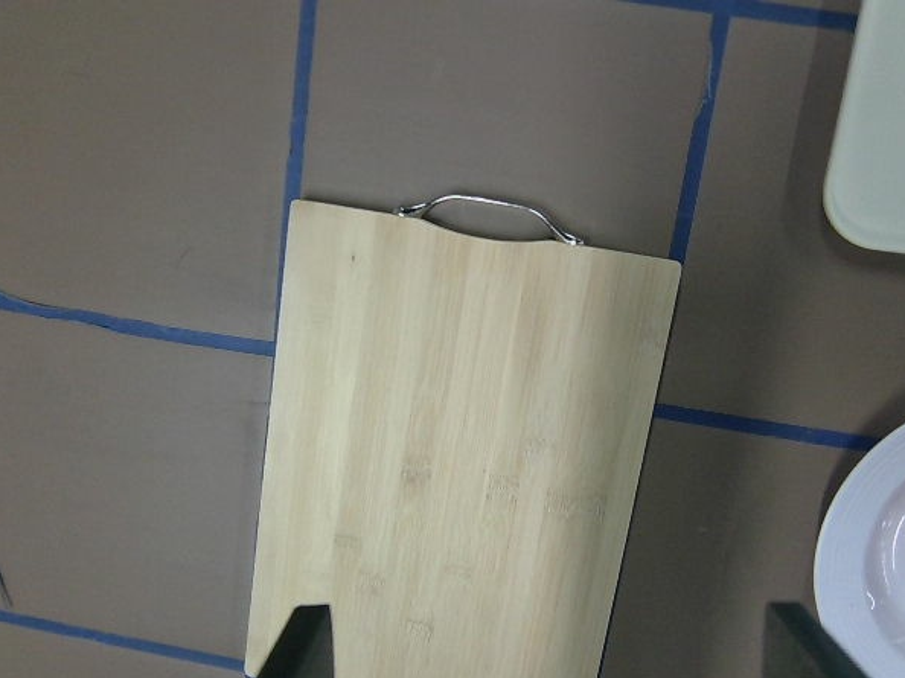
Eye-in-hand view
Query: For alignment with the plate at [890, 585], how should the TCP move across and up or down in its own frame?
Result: right 23.7 cm; down 10.9 cm
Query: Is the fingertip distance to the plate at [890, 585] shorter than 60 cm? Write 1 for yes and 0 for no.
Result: 1
